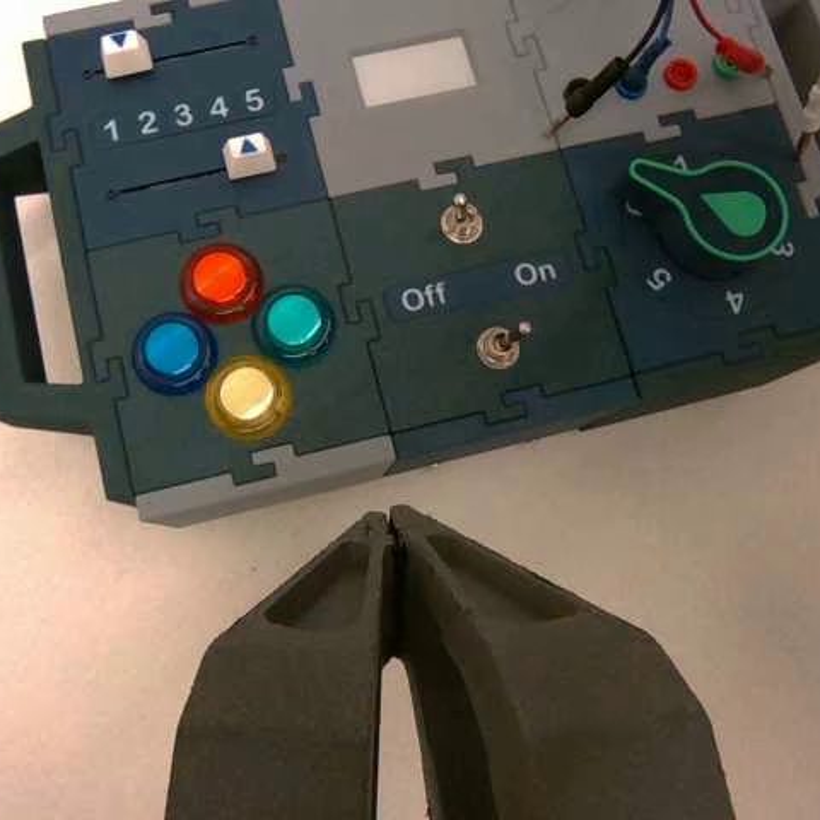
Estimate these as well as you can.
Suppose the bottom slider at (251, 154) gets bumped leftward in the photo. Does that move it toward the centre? no
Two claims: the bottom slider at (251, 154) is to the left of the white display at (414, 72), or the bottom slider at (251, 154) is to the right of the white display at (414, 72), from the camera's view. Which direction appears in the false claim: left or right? right
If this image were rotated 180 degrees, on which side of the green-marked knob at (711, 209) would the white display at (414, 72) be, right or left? right
